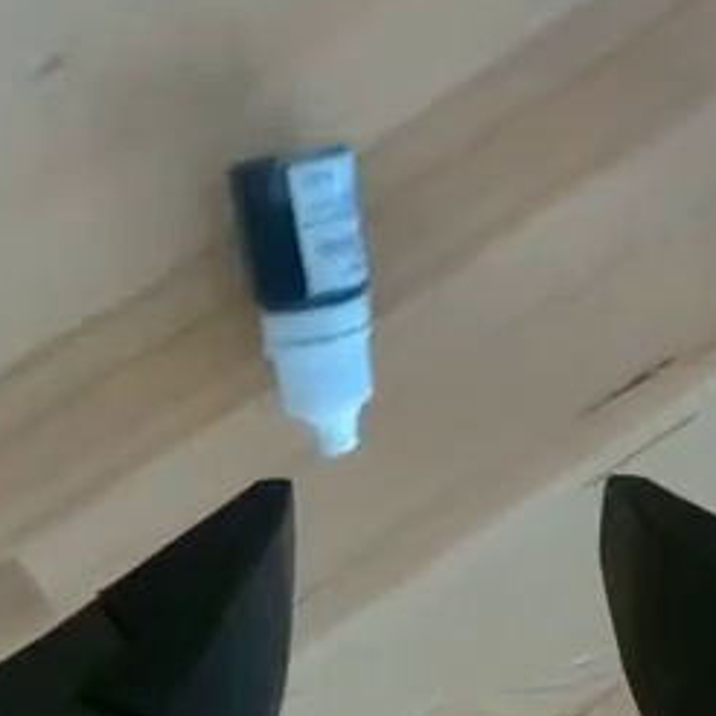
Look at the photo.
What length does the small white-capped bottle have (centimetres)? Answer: 4.8
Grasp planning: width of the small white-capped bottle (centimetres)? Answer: 1.6
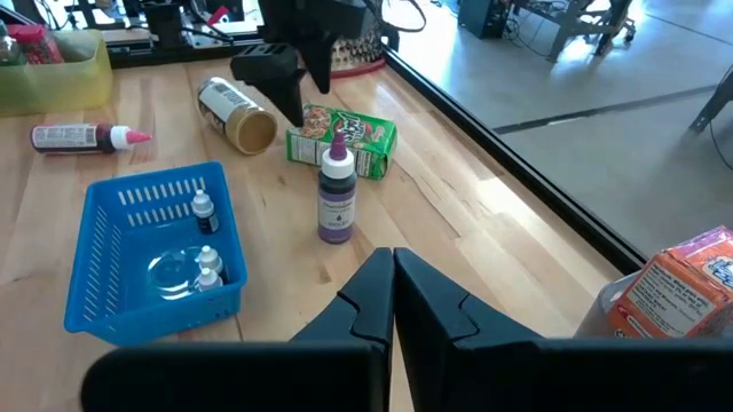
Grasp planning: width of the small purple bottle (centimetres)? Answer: 3.1
